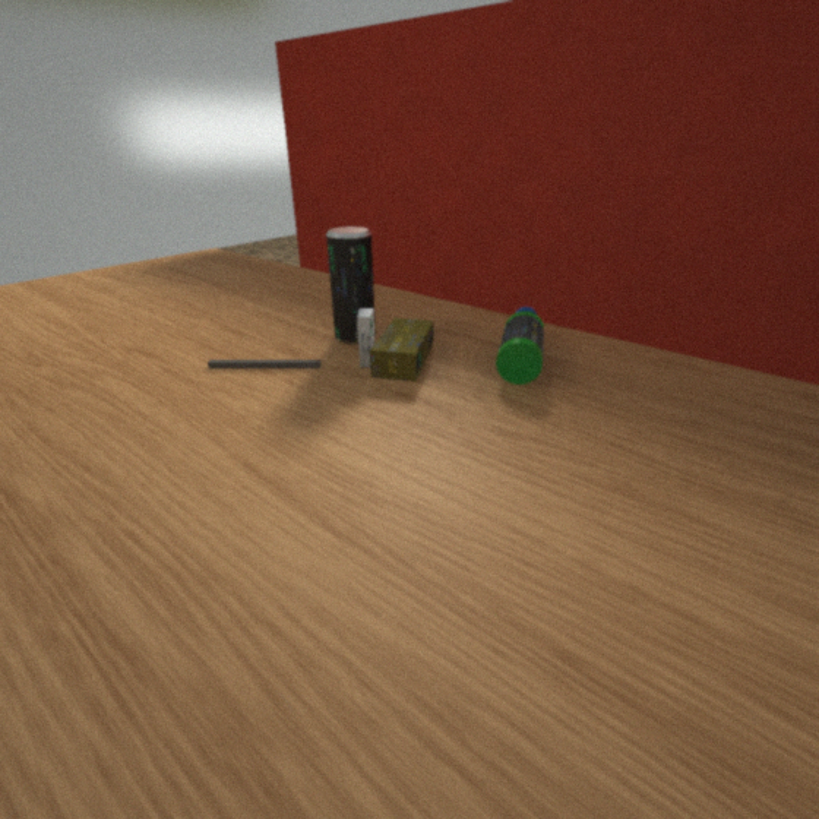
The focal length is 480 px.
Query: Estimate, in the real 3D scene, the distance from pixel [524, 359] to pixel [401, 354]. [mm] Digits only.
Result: 127
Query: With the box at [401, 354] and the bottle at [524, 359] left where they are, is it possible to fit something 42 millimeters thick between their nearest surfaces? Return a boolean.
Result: true
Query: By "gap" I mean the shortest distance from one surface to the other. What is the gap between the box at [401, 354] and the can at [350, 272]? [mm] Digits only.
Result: 28
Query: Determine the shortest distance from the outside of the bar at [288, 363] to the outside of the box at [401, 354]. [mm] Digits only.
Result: 64
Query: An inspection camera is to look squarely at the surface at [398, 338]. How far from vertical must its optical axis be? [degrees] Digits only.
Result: 0
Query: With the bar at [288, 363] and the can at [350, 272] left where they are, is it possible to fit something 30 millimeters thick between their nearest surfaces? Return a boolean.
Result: true
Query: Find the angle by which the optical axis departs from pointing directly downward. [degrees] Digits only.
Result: 60
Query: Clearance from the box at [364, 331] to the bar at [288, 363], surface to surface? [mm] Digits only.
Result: 46
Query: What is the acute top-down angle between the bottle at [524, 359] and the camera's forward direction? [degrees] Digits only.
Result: 15
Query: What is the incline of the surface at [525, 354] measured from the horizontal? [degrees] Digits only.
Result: 89
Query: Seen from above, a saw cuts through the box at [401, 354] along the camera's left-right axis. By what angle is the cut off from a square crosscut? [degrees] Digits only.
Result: 13
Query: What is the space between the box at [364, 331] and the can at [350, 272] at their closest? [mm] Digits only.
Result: 39
